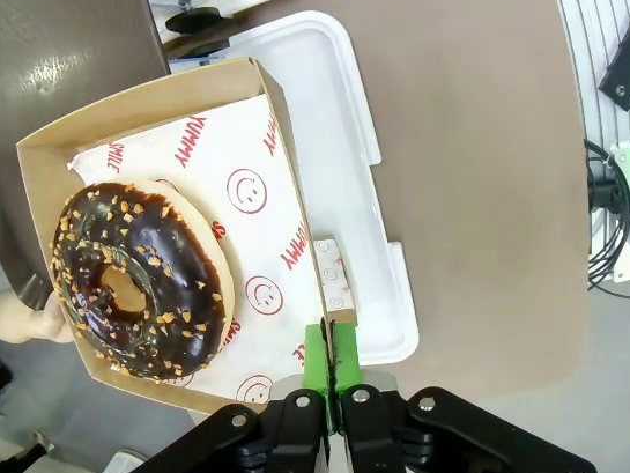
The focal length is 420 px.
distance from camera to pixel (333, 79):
0.42 m
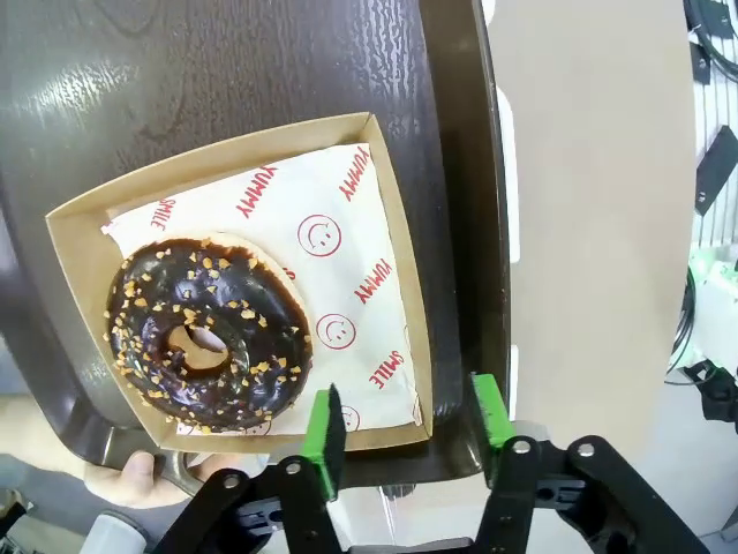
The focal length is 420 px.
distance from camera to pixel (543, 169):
0.39 m
